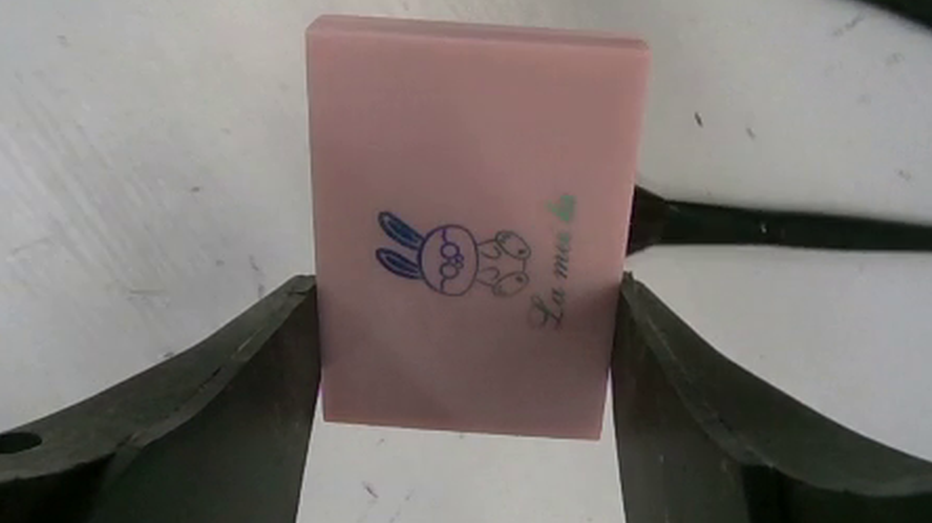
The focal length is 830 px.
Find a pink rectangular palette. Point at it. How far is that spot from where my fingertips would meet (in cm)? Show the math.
Where the fingertips would meet: pixel (467, 299), depth ~ 14.9 cm
Pink rectangular palette: pixel (473, 227), depth ~ 13.6 cm
Ahead = object depth - fingertip depth = 13.6 - 14.9 = -1.3 cm
Right of the fingertips ~ 0.2 cm
Down from the fingertips ~ -1.3 cm
Straight-line distance = sqrt(ahead**2 + right**2 + down**2) = sqrt((-1.3)**2 + 0.2**2 + (-1.3)**2) = 1.8 cm
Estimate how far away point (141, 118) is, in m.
0.251
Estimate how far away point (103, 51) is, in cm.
24.6
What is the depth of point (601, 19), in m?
0.282
